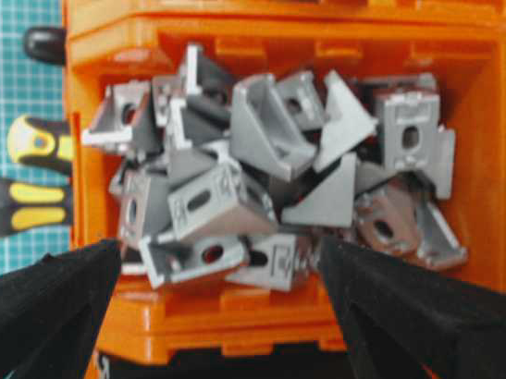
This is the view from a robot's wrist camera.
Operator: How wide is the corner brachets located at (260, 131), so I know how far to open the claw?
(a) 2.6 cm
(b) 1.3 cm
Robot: (a) 2.6 cm
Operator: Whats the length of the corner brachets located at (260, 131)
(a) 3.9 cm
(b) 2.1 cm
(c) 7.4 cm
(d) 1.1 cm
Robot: (a) 3.9 cm
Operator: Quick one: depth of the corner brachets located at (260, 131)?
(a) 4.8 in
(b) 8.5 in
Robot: (b) 8.5 in
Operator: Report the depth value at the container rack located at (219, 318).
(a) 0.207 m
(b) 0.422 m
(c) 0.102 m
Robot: (a) 0.207 m
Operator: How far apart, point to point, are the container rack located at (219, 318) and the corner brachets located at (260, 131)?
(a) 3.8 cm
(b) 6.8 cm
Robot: (b) 6.8 cm
